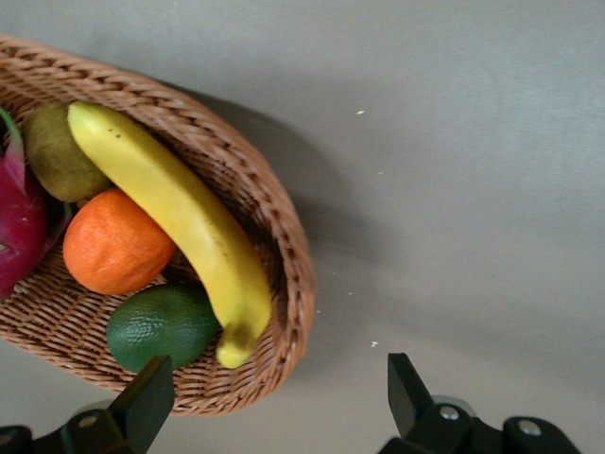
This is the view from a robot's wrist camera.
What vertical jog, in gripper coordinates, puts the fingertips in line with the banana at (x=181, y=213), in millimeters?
up 62mm
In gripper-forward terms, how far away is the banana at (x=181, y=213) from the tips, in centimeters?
6.6cm
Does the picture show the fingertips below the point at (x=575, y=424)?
no
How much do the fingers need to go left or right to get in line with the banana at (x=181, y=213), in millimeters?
left 64mm
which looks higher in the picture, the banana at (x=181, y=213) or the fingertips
the banana at (x=181, y=213)
